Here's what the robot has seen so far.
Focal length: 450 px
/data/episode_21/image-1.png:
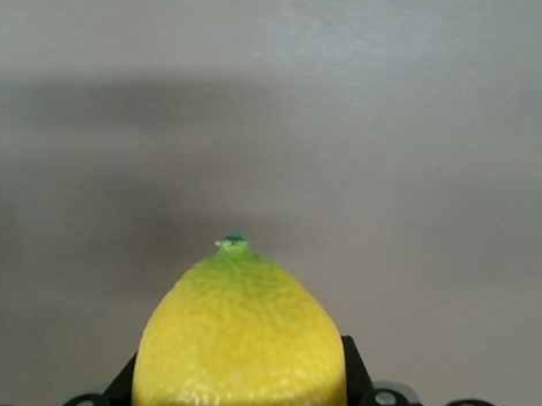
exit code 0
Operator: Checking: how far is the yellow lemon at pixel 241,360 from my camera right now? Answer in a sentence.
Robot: The yellow lemon at pixel 241,360 lies at roughly 10.0 cm from the camera.
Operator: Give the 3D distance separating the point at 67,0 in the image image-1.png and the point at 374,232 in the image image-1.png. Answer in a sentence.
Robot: The point at 67,0 in the image image-1.png and the point at 374,232 in the image image-1.png are 24.9 cm apart.
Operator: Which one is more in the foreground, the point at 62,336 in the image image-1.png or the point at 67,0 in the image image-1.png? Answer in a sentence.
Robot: Out of the point at 62,336 in the image image-1.png and the point at 67,0 in the image image-1.png, closest to the camera is the point at 67,0 in the image image-1.png.
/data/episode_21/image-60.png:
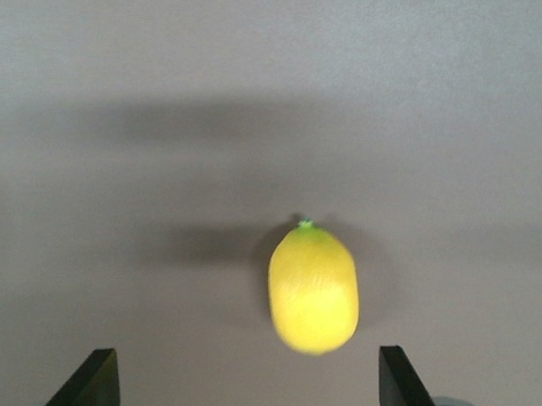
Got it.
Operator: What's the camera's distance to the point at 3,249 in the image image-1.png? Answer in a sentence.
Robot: The camera is separated from the point at 3,249 in the image image-1.png by 31.1 cm.
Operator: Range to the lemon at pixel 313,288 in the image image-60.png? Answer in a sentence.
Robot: Relative to the camera, the lemon at pixel 313,288 in the image image-60.png sits at a depth of 27.0 cm.
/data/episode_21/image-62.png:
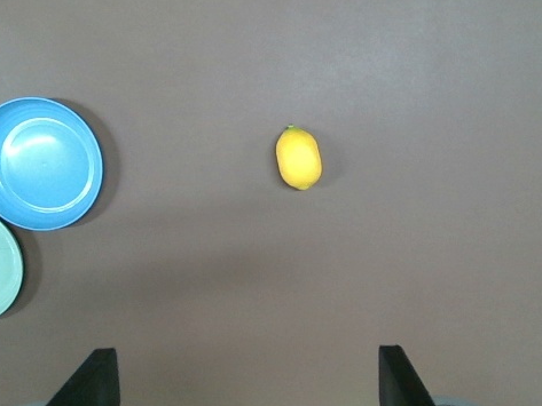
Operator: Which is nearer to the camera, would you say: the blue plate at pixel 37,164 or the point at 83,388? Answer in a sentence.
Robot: Of the blue plate at pixel 37,164 and the point at 83,388, the lower depth value goes to the point at 83,388.
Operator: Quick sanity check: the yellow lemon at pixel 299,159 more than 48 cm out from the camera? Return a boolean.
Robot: true
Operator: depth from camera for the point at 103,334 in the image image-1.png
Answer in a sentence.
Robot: The point at 103,334 in the image image-1.png lies at roughly 33.1 cm from the camera.
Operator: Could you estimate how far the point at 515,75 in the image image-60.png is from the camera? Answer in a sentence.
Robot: The distance between the lens and the point at 515,75 in the image image-60.png is 28.1 cm.
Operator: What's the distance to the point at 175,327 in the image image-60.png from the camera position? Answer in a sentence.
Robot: The point at 175,327 in the image image-60.png sits 34.9 cm from the camera.
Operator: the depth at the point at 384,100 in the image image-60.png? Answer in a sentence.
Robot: The scene depth at the point at 384,100 in the image image-60.png is 29.2 cm.
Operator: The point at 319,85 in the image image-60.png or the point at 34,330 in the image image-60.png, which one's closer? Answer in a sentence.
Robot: Comparing how far the point at 34,330 in the image image-60.png and the point at 319,85 in the image image-60.png are from the camera, the nearer is the point at 319,85 in the image image-60.png.
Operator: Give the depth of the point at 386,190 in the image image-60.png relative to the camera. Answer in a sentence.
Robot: Measured from the camera, the point at 386,190 in the image image-60.png is 30.8 cm away.
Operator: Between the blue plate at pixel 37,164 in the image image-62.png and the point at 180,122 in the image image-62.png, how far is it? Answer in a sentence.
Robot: The estimated distance from the blue plate at pixel 37,164 in the image image-62.png to the point at 180,122 in the image image-62.png is 22.5 cm.
